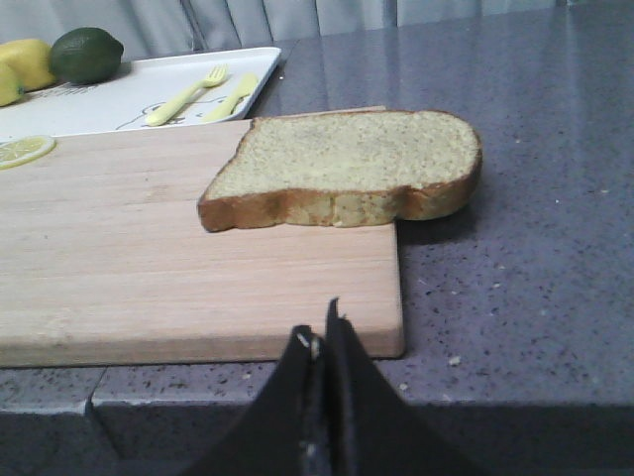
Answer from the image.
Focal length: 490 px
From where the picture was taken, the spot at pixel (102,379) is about 19.9 cm away.
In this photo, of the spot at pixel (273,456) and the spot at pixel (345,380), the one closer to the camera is the spot at pixel (273,456).
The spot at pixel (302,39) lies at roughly 70.5 cm from the camera.
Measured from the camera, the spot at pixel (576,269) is 21.8 cm away.
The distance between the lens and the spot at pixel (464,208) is 27.2 cm.
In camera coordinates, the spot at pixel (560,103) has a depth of 38.0 cm.
